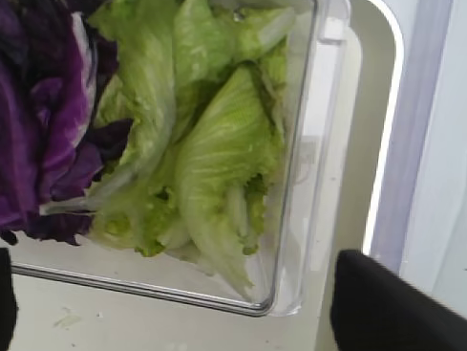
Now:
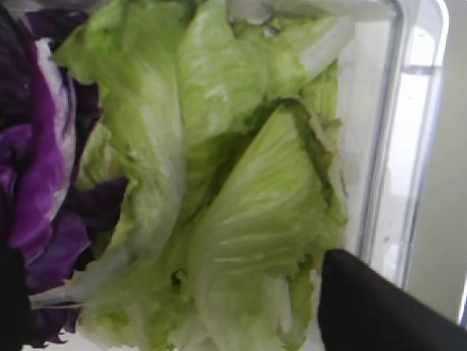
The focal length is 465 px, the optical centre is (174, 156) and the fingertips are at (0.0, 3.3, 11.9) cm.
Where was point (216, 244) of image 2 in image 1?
[194, 159]
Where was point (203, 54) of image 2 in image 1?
[191, 24]
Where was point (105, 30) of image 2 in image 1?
[126, 1]
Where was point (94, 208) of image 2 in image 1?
[106, 141]
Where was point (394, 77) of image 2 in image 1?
[312, 47]
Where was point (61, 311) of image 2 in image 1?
[79, 217]
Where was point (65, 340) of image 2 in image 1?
[80, 243]
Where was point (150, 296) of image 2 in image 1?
[146, 199]
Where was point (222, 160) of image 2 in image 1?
[201, 101]
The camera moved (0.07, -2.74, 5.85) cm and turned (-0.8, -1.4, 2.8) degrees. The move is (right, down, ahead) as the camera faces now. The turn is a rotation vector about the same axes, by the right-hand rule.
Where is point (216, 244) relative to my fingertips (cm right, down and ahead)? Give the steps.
Match in image 1: (194, 159)
Lens distortion: small
Without the rotation = (194, 159) rotated by (0.8, 1.4, -2.8) degrees = (205, 151)
Disparity in y = 151 − 244 = -93 px
Pixels from centre = 151 − 156 = -5 px
Depth = (focal length × move down − pixels from centre × move ahead) / disparity = (465 × (-2.74) − (-5) × 5.85) / (-93) = (-1274.1 − (-29.25)) / (-93) = -1244.85 / (-93) = 13.4 cm
Right of the camera = (x − centre x) × depth / focal length = (216 − 174) × 13.4 / 465 = 1.2 cm
Down from the camera = (y − centre y) × depth / focal length = (244 − 156) × 13.4 / 465 = 2.5 cm
Offset = (right, down, depth) − fingertips = (1.2, 2.5, 13.4) − (0.0, 3.3, 11.9) = (1.2, -0.8, 1.5) cm
Is that point where the fingertips would close? no
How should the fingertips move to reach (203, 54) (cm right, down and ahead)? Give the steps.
Match in image 1: (191, 24)
Lens distortion: small
Without the rotation = (191, 24) rotated by (0.8, 1.4, -2.8) degrees = (196, 16)
Disparity in y = 16 − 54 = -38 px
Pixels from centre = 16 − 156 = -140 px
Depth = (focal length × move down − pixels from centre × move ahead) / disparity = (465 × (-2.74) − (-140) × 5.85) / (-38) = (-1274.1 − (-819)) / (-38) = -455.1 / (-38) = 12.0 cm
Right of the camera = (x − centre x) × depth / focal length = (203 − 174) × 12.0 / 465 = 0.7 cm
Down from the camera = (y − centre y) × depth / focal length = (54 − 156) × 12.0 / 465 = -2.6 cm
Offset = (right, down, depth) − fingertips = (0.7, -2.6, 12.0) − (0.0, 3.3, 11.9) = (0.7, -5.9, 0.1) cm
Is that point where the fingertips would close? no
